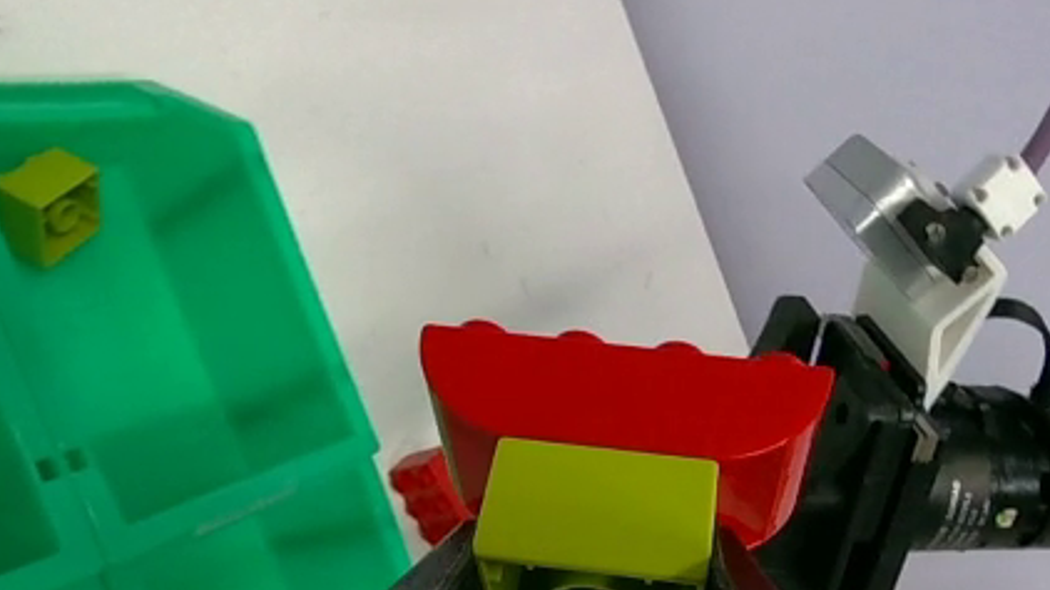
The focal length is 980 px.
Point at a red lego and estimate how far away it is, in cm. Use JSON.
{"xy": [573, 389], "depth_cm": 14.3}
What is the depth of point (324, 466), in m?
0.37
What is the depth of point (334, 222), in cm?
51.3
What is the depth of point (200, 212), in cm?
40.1
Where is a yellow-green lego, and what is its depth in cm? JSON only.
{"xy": [595, 538], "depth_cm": 12.9}
